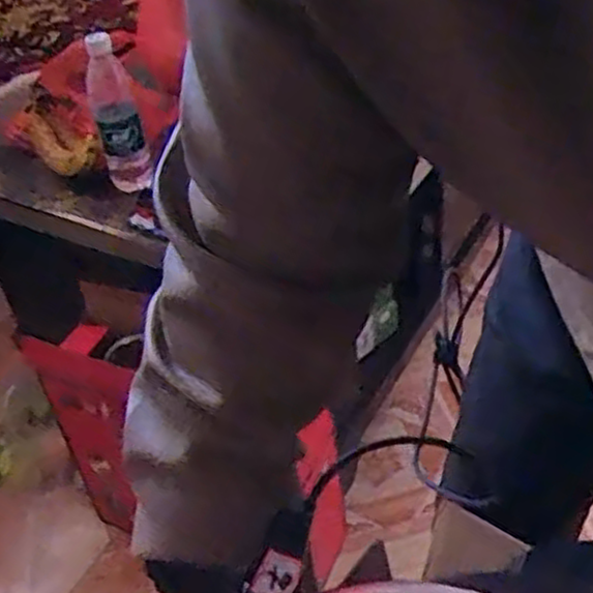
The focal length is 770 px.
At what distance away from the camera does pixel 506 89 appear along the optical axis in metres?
0.218

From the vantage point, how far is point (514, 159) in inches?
9.44

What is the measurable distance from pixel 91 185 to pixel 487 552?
2.522 feet

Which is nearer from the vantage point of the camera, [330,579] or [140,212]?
[330,579]

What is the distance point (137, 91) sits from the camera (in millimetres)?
1090

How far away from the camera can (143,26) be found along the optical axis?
1.141 meters

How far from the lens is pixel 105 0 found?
191.5 centimetres

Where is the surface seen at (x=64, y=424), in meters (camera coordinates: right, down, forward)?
(-0.321, 0.177, 1.073)

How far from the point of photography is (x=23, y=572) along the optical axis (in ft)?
4.119

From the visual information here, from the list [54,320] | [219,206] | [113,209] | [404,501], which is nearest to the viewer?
[219,206]

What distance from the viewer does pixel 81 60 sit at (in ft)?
3.893

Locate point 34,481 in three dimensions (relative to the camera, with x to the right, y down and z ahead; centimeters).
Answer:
(-44.5, 31.4, 132.3)

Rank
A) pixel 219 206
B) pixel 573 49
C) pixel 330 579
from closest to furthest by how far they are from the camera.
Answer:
pixel 573 49, pixel 219 206, pixel 330 579

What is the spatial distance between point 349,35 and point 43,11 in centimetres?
190.1

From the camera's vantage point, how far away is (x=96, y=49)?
0.970m

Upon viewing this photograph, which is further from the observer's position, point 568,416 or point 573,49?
point 568,416

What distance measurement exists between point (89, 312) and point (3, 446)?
0.321 m

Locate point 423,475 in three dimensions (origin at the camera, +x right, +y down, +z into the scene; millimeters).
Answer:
(107, 150, 656)

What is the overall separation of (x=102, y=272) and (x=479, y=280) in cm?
89.9

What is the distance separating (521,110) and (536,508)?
0.498 metres

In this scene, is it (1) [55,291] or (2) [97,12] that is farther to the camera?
(2) [97,12]

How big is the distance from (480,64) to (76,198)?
38.88 inches

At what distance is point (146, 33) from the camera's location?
1152mm
